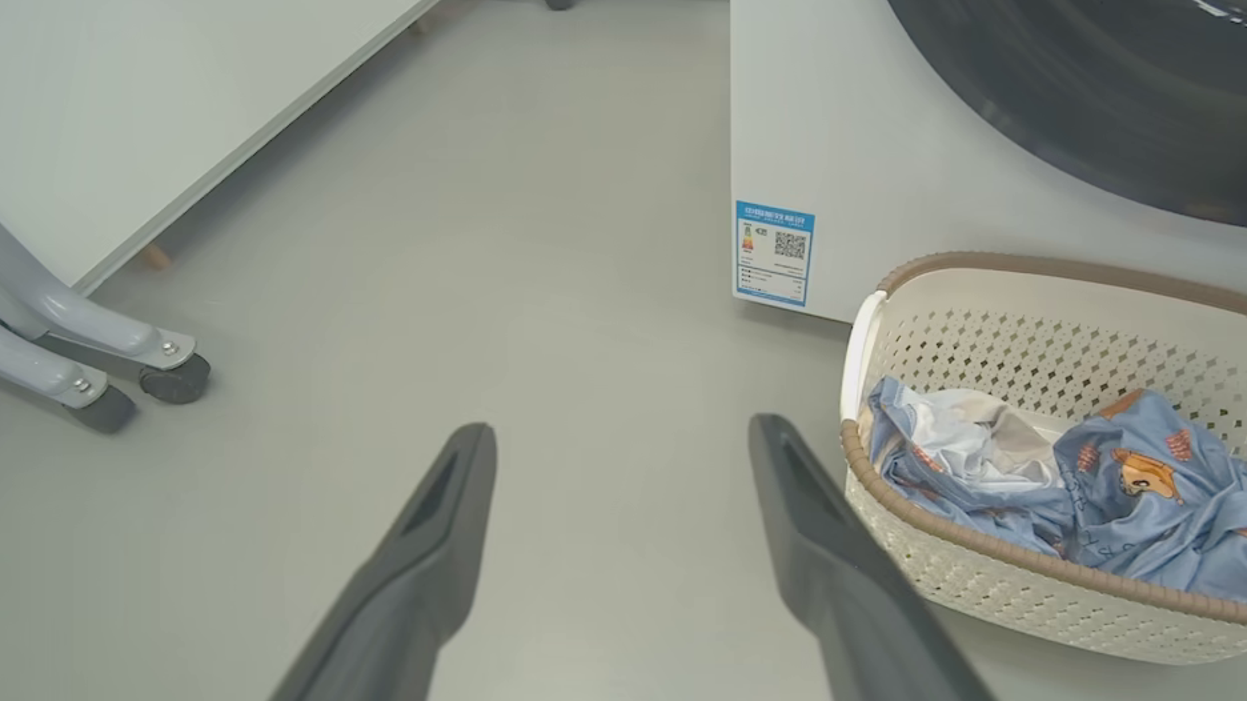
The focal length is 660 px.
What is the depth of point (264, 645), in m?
0.502
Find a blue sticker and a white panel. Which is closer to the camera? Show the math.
Blue sticker: at (777, 253), depth: about 56.8 cm
White panel: at (91, 9), depth: about 65.0 cm
Depths: 56.8 < 65.0
Answer: blue sticker
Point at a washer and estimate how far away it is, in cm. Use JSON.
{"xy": [862, 91], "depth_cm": 43.1}
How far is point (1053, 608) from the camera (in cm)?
36.2
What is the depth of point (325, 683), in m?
0.065
